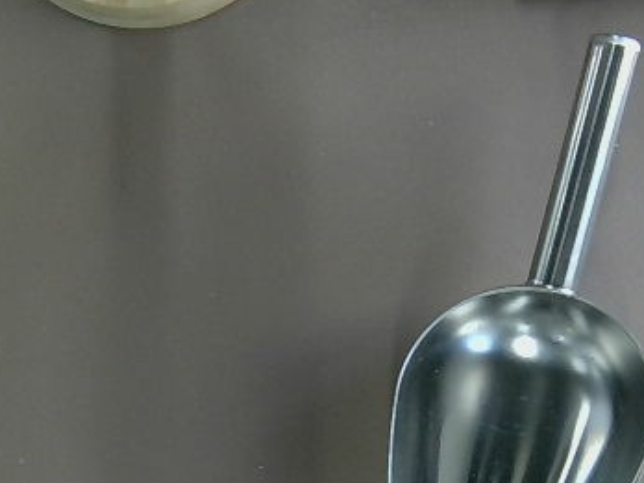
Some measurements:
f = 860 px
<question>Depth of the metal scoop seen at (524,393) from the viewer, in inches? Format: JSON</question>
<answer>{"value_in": 13.4}</answer>
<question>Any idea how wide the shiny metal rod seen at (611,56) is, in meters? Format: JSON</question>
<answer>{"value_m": 0.017}</answer>
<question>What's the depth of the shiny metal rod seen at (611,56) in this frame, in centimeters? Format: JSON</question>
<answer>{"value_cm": 30.5}</answer>
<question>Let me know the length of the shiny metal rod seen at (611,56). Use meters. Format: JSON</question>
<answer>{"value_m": 0.092}</answer>
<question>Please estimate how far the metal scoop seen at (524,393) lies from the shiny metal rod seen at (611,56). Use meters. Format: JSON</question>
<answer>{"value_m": 0.130}</answer>
